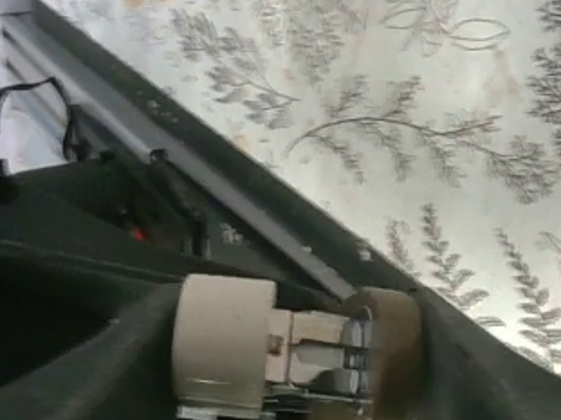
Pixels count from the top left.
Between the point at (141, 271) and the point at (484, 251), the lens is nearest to the point at (141, 271).
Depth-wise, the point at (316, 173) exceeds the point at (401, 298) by 13.7 centimeters.
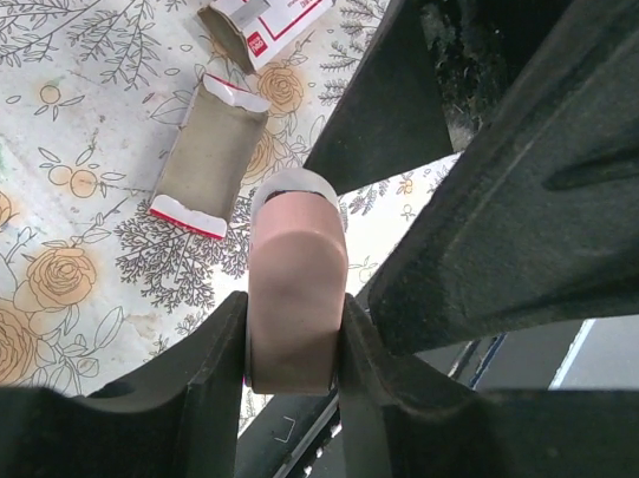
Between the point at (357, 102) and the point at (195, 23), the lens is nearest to the point at (357, 102).
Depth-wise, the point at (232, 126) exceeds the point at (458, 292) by 16.5 centimeters.
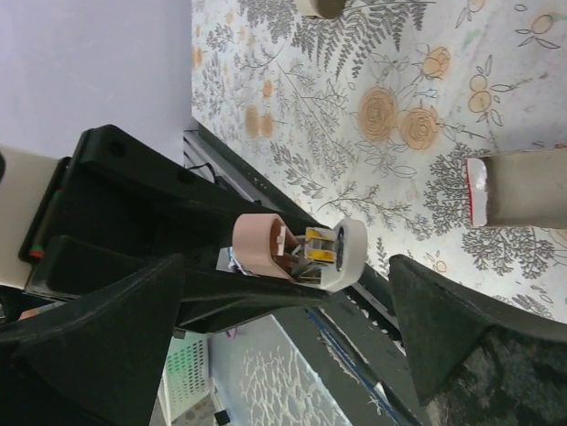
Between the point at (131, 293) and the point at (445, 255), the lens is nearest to the point at (131, 293).
